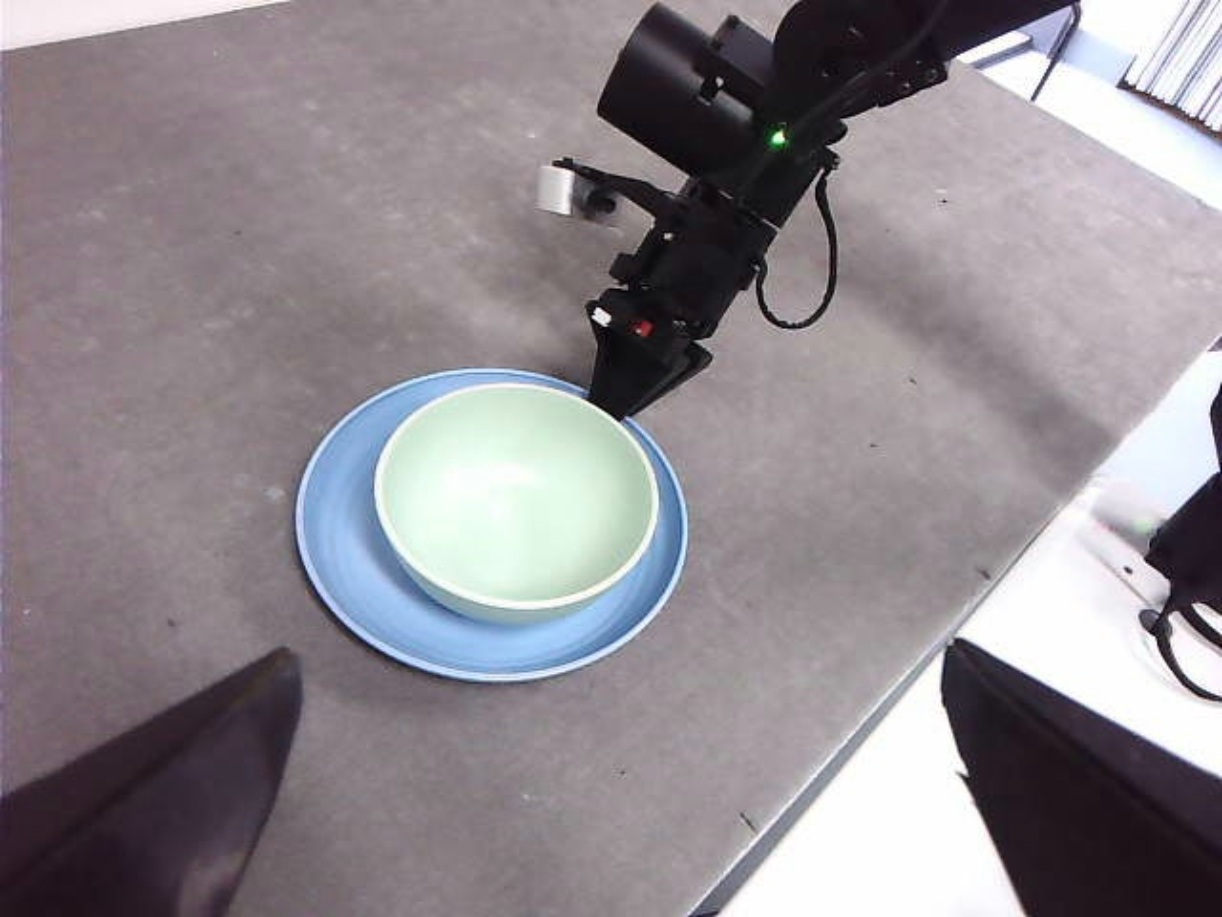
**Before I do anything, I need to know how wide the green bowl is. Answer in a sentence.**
The width across the green bowl works out to 13.9 centimetres.

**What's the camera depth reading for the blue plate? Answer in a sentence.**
The blue plate lies at roughly 42.8 centimetres from the camera.

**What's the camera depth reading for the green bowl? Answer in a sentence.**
The depth of the green bowl is 47.8 centimetres.

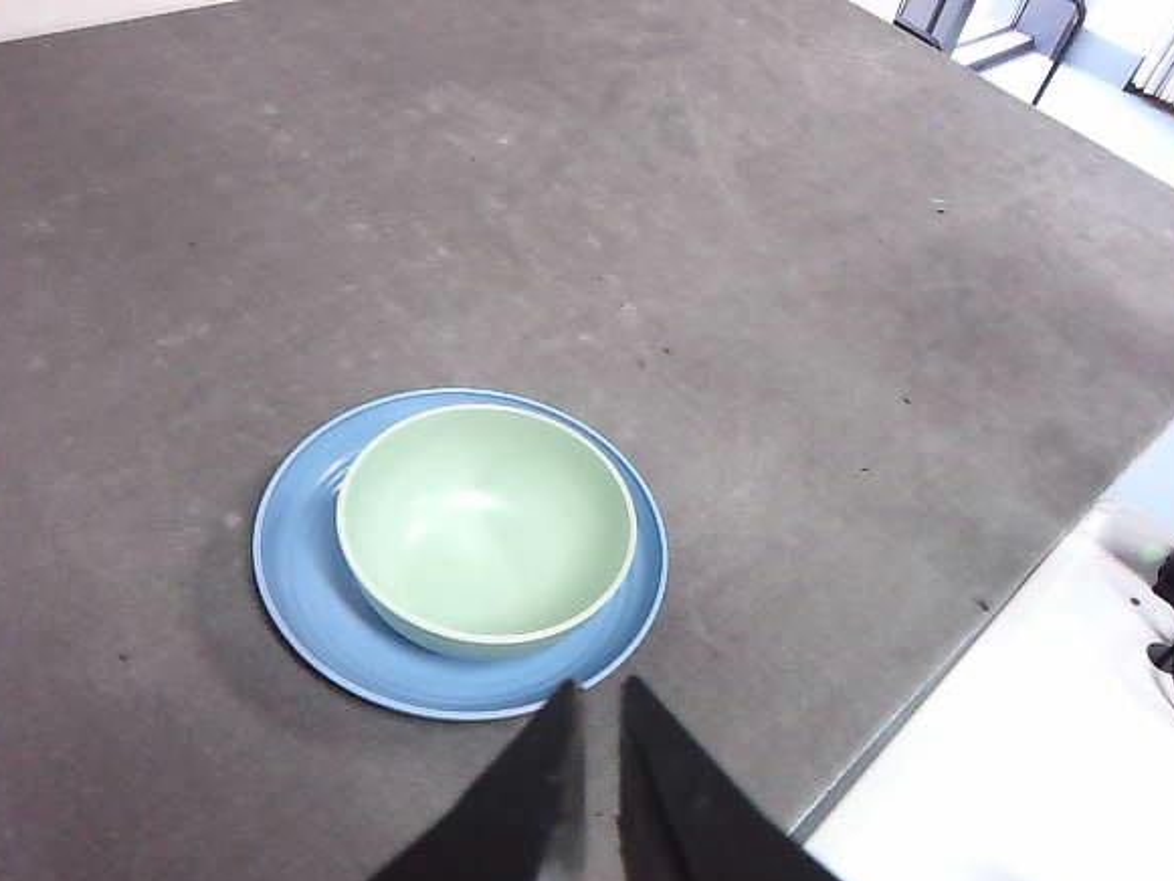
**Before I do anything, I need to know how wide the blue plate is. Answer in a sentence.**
The width across the blue plate works out to 20.2 centimetres.

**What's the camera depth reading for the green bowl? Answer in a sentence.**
The green bowl lies at roughly 47.8 centimetres from the camera.

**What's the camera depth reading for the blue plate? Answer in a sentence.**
The depth of the blue plate is 42.8 centimetres.

